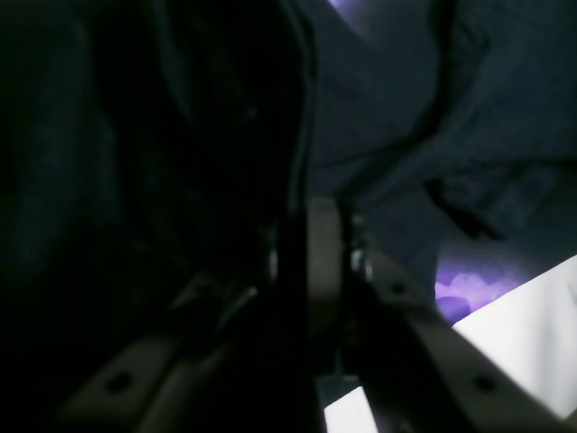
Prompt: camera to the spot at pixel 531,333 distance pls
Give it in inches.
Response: The spot at pixel 531,333 sits about 9.5 in away.

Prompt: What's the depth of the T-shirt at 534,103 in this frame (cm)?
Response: About 22.1 cm.

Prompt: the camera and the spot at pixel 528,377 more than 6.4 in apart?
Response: Yes

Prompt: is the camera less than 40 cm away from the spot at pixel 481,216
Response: Yes

